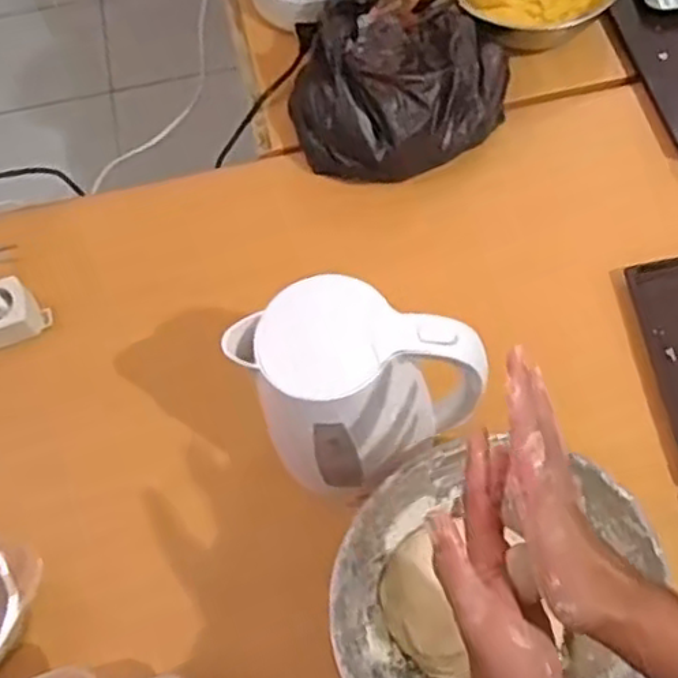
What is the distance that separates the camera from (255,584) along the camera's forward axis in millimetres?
767

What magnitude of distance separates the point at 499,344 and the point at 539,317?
56mm

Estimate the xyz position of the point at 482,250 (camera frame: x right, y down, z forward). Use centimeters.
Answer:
(16.7, -10.1, 93.3)

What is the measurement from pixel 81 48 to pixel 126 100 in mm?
190

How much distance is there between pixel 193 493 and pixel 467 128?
0.463 meters

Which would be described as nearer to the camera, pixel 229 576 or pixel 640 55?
pixel 229 576

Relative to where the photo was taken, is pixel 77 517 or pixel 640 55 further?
pixel 640 55

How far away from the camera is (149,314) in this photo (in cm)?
90.4

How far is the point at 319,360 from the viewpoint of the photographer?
0.625 m

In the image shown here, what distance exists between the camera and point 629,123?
902 mm

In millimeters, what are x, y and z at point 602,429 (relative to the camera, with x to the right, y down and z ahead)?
(304, 104, 913)

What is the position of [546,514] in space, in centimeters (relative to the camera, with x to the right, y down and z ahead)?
(10.8, 9.1, 41.3)

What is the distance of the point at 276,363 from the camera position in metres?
0.629

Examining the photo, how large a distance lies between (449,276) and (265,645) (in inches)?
17.01

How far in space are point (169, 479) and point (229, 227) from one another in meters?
0.266

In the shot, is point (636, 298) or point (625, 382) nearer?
point (636, 298)

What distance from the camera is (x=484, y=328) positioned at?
938 mm

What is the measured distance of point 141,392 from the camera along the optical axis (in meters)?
0.878

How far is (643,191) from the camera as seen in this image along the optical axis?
2.889ft

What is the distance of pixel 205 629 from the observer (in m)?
0.756

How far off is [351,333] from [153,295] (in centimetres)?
33.9
